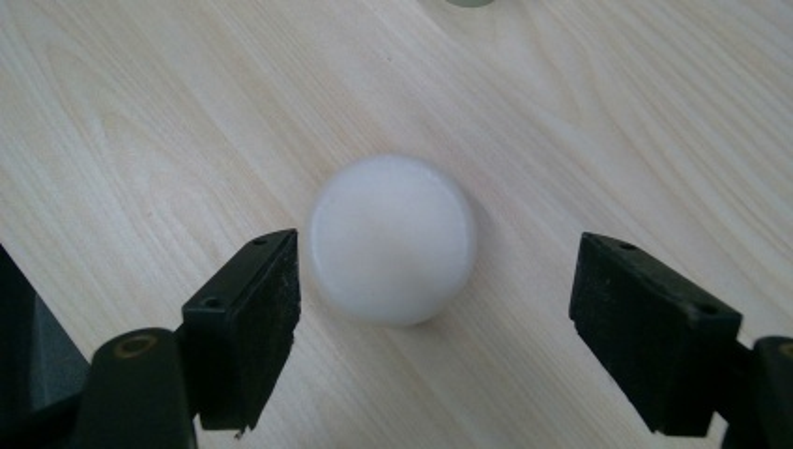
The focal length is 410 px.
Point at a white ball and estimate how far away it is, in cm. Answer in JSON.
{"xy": [391, 227], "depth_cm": 14.8}
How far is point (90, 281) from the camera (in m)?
0.179
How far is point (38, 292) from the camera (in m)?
0.182
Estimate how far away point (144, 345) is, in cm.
6.3
